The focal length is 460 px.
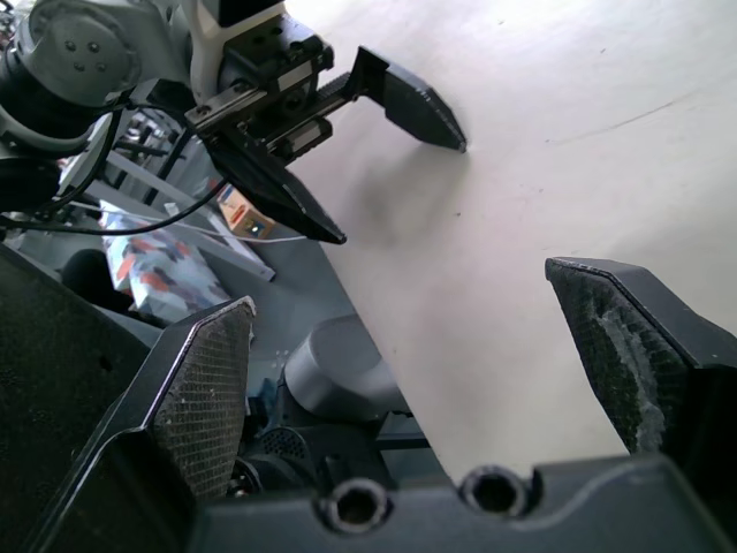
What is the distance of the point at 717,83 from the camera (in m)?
0.153

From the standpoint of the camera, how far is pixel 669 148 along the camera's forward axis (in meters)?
0.151

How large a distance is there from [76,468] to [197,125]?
0.536ft

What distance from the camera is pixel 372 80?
227 mm

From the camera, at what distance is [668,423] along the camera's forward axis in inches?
2.49

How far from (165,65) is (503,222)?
0.192m

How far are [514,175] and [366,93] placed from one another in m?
0.096

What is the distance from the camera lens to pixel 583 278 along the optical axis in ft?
0.282

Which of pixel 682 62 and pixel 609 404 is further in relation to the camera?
pixel 682 62

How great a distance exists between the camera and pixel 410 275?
0.646 ft

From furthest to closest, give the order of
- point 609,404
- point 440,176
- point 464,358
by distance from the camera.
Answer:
point 440,176, point 464,358, point 609,404

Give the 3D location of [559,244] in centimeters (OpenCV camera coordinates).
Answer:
(6.9, -1.1, 15.8)

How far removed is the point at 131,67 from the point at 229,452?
0.777 feet

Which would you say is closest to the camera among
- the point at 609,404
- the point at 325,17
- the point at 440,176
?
the point at 609,404

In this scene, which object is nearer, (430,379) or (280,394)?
(430,379)

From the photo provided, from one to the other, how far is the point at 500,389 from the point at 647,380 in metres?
0.084

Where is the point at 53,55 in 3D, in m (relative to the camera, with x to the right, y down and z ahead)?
(-0.157, -0.112, 0.229)

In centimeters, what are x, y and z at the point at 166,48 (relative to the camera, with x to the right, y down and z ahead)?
(-10.0, -11.6, 23.0)

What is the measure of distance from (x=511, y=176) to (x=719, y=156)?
0.221ft

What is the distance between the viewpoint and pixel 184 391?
70 mm

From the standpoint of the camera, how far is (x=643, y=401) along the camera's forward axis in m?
0.069

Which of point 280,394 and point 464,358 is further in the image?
point 280,394

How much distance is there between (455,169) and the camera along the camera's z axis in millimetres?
206
